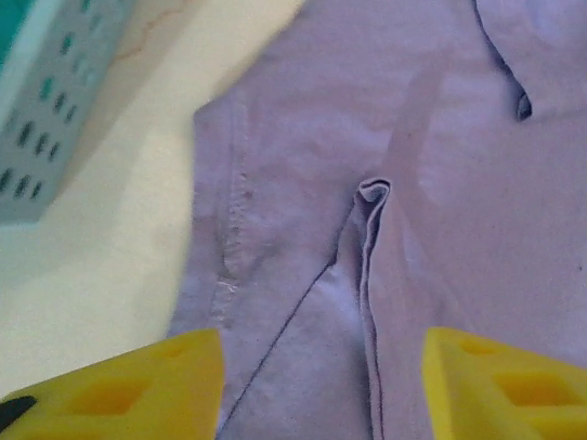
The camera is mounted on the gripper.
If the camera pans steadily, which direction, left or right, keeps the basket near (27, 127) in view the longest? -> Left.
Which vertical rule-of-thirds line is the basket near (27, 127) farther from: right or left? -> Right.
